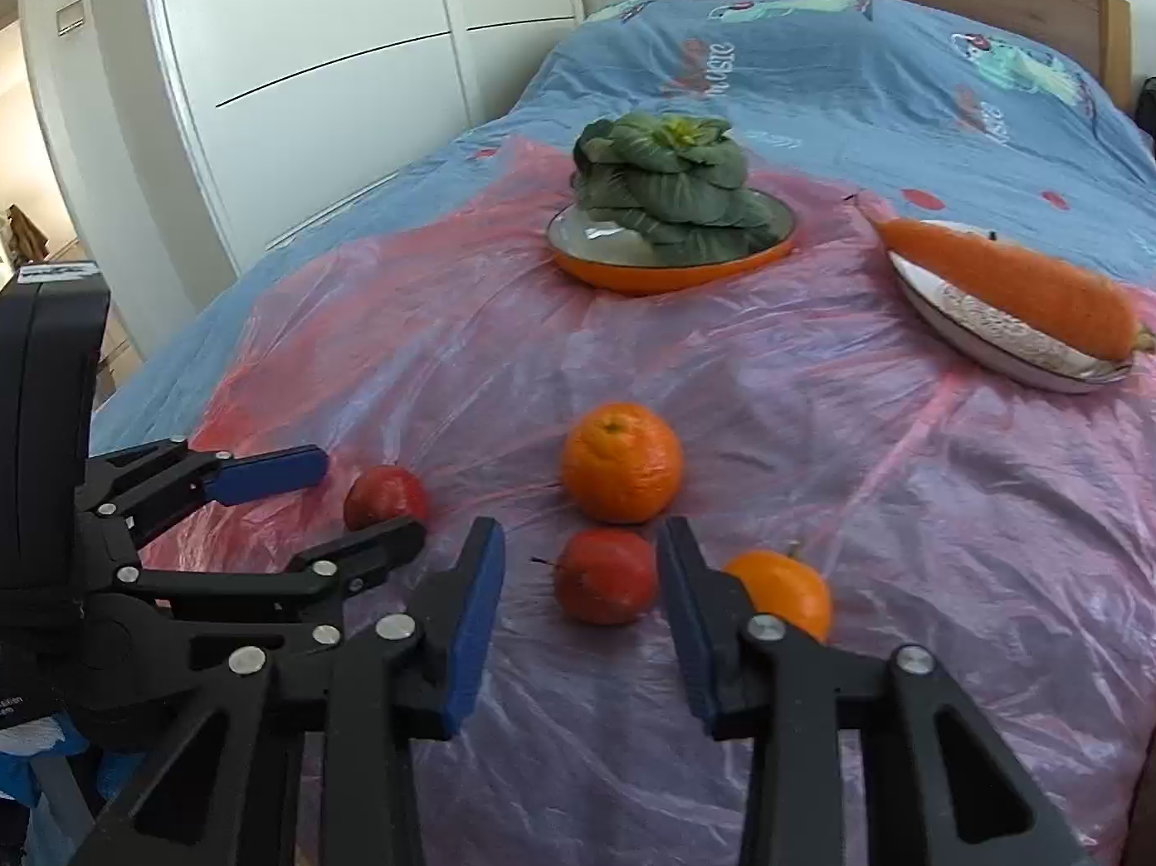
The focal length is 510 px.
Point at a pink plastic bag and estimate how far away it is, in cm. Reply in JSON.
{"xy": [605, 794], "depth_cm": 10.9}
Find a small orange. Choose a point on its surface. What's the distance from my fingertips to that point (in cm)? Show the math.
Where the fingertips would meet: at (582, 539), depth ≈ 12.9 cm
Small orange: at (619, 457), depth ≈ 17.3 cm
Ahead = object depth − fingertip depth = 17.3 − 12.9 = 4.4 cm
Right of the fingertips ≈ 1.3 cm
Down from the fingertips ≈ -1.6 cm
Total distance = √(ahead² + right² + down²) = √(4.4² + 1.3² + (-1.6)²) = 4.9 cm
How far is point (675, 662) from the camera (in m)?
0.139
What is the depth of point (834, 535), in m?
0.152
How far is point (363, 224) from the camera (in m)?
0.480
